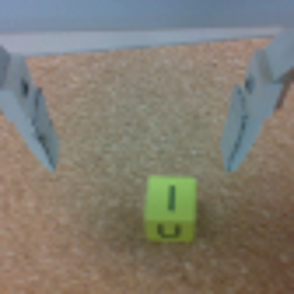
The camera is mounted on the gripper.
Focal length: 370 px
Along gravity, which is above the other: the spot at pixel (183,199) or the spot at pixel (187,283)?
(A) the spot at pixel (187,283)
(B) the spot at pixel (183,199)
B
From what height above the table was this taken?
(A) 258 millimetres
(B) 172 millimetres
A
